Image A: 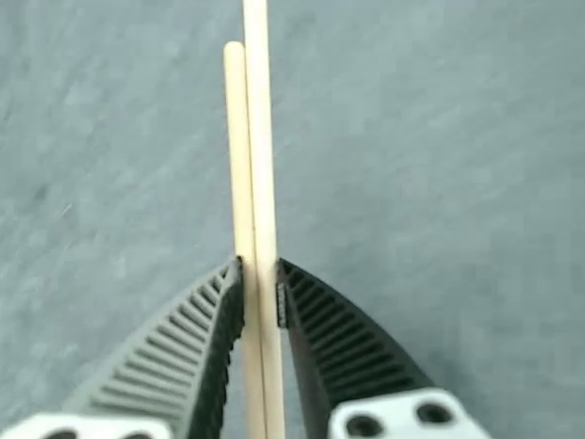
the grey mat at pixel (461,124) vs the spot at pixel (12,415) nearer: the spot at pixel (12,415)
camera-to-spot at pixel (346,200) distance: 8.9 inches
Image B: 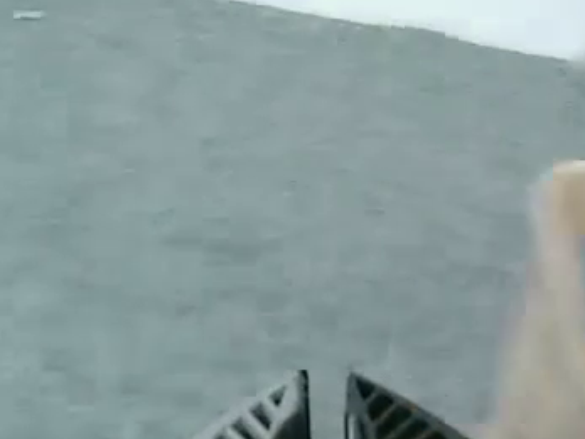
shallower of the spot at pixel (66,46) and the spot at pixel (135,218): the spot at pixel (135,218)
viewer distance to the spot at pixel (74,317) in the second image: 12.7 inches
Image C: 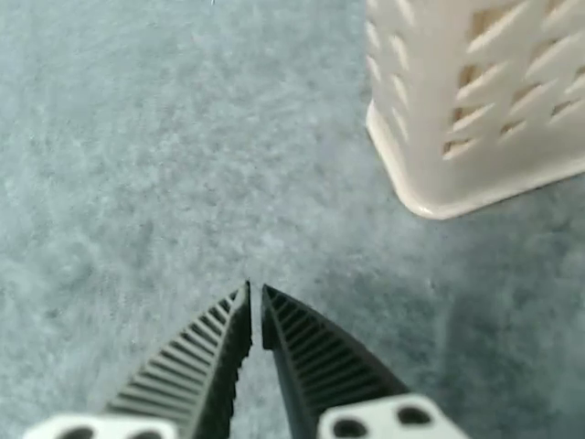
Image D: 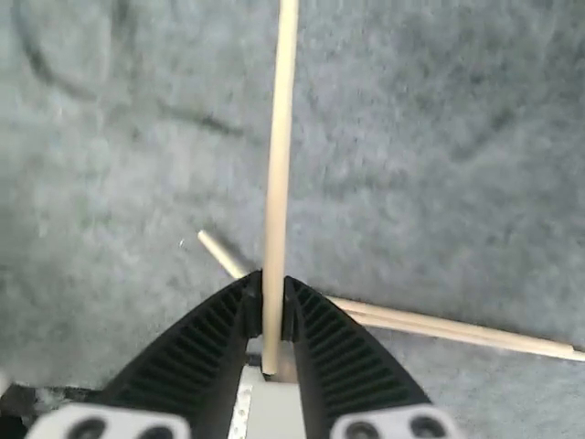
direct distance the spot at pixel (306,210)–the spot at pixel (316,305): 4.0 inches
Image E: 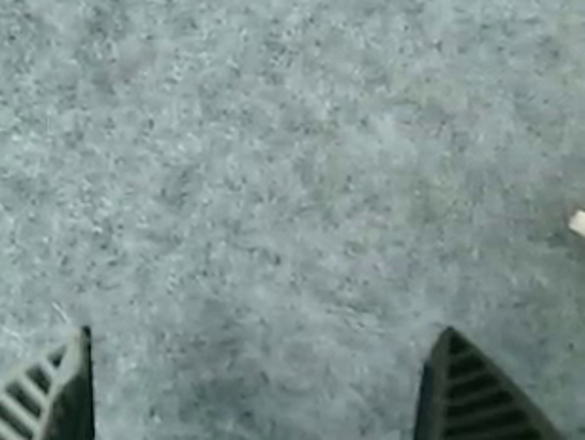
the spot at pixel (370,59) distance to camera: 6.4 inches
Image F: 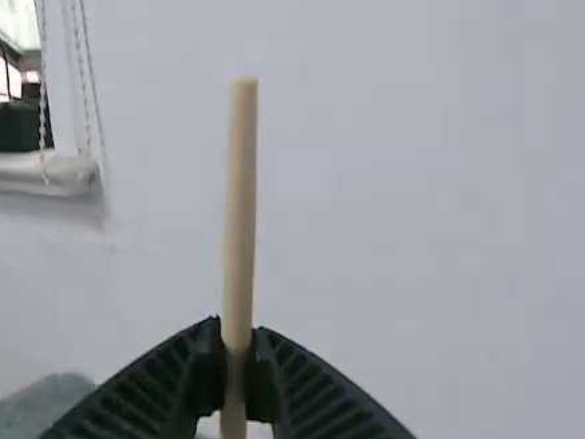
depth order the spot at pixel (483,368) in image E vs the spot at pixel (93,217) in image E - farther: the spot at pixel (93,217) in image E
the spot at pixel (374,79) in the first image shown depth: 9.4 inches
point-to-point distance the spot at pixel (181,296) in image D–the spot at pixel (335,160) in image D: 4.7 inches
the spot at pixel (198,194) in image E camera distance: 6.0 inches
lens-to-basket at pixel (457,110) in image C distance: 4.1 inches
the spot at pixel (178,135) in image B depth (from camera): 15.0 inches
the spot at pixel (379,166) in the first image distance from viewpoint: 9.1 inches
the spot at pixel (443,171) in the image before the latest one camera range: 6.3 inches
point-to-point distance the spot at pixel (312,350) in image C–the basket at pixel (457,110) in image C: 2.7 inches
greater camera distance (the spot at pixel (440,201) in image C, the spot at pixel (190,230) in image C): the spot at pixel (190,230) in image C
